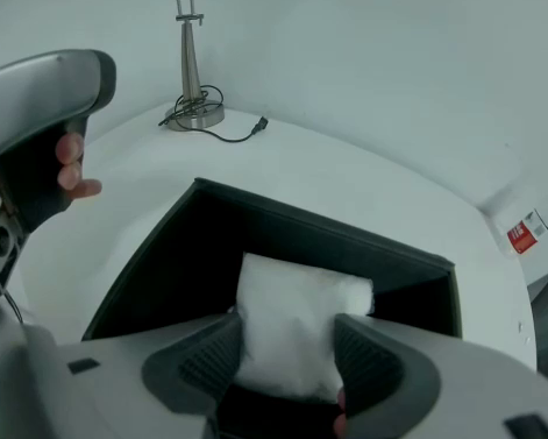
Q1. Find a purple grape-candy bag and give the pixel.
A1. not in frame

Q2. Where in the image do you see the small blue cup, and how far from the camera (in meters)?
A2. not in the image

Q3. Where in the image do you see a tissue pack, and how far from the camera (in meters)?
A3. (297, 316), 0.097 metres

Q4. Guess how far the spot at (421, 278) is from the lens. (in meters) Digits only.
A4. 0.097

